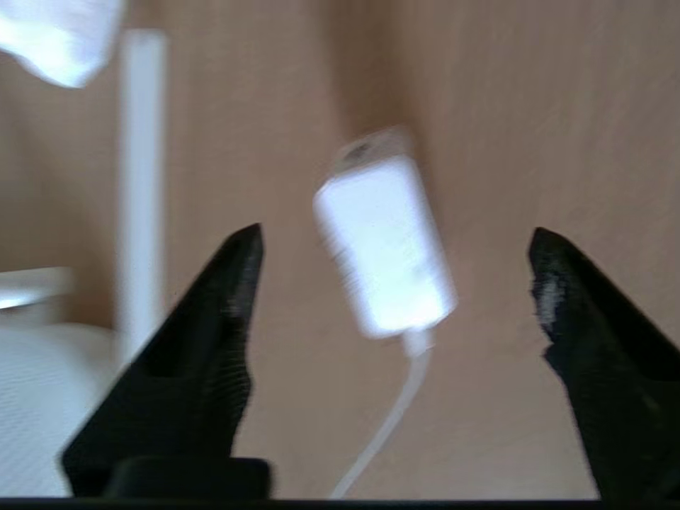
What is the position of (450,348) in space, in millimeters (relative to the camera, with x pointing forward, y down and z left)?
(213, 43, -52)

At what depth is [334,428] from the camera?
0.234 m

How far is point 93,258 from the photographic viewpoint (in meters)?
0.251

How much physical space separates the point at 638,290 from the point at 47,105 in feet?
0.974

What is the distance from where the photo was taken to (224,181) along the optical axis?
228mm

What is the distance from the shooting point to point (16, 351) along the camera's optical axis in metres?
0.235

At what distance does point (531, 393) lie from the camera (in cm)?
20.7

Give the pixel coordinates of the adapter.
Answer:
(386,248)

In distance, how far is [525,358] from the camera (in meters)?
0.205

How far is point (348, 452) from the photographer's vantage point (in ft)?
0.768

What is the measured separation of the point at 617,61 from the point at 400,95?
0.285 feet

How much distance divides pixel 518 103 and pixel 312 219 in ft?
0.339

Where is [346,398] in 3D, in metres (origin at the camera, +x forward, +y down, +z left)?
(0.230, 0.072, -0.003)

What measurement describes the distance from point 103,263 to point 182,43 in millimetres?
120

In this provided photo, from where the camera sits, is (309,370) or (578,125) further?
(309,370)

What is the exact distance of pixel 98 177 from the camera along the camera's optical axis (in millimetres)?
244

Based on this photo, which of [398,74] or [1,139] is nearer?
[398,74]
